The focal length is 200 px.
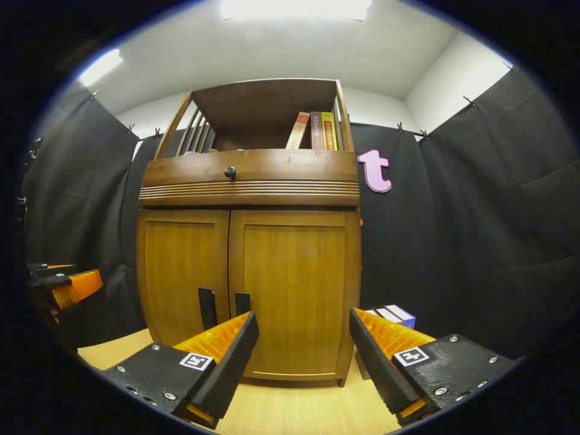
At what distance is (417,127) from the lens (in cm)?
152.8

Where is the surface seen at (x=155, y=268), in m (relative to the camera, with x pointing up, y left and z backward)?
(-0.143, 0.342, -0.386)

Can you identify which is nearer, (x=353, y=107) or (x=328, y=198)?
(x=328, y=198)

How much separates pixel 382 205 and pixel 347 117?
58.3cm

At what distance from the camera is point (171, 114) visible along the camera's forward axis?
4.730 feet

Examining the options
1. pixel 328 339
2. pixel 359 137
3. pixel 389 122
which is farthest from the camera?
pixel 389 122

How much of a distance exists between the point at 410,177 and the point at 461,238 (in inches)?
19.37

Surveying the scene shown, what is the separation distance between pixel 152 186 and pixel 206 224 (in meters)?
0.212

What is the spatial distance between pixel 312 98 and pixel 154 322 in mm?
1040

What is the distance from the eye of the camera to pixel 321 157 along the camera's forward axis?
1.409ft

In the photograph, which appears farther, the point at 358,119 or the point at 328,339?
the point at 358,119

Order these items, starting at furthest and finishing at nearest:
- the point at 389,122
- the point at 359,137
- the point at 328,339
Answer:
the point at 389,122 > the point at 359,137 > the point at 328,339

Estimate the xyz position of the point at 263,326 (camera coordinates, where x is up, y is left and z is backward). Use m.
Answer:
(-0.269, 0.061, -0.357)

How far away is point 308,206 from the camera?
41.1cm

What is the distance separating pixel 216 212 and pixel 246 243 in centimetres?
10.7

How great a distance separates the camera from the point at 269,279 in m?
0.379

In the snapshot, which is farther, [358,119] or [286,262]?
[358,119]

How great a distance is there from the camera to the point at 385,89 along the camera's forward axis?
1.654 m

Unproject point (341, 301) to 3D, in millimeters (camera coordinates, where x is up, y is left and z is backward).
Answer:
(-203, -109, -363)

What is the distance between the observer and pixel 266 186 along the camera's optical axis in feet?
1.341

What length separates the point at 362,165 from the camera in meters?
0.969

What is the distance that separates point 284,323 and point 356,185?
14.93 inches

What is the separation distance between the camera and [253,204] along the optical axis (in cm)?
40.3
